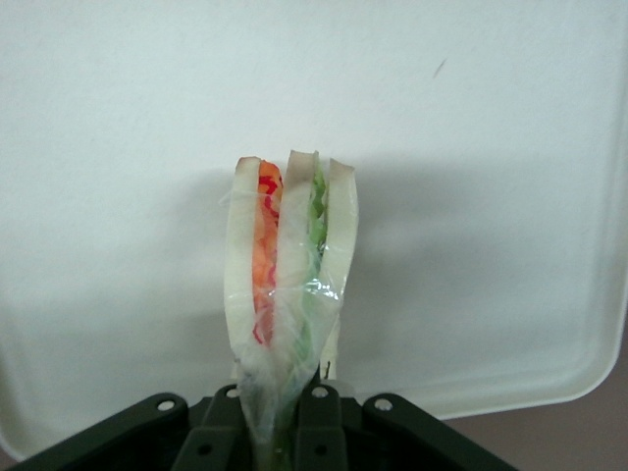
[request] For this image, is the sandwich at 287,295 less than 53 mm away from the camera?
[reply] No
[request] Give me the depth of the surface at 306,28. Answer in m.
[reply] About 0.182 m.
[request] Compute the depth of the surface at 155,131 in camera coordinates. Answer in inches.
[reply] The camera is 7.4 in from the surface at 155,131.
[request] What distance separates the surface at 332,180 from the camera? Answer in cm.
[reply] Its depth is about 14.4 cm.
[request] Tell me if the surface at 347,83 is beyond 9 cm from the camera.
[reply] Yes
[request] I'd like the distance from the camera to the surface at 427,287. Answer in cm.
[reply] 22.5 cm or so.
